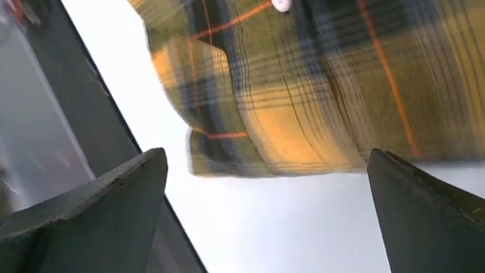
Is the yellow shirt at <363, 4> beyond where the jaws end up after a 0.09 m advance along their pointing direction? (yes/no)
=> No.
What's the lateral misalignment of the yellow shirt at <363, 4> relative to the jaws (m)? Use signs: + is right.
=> 0.041
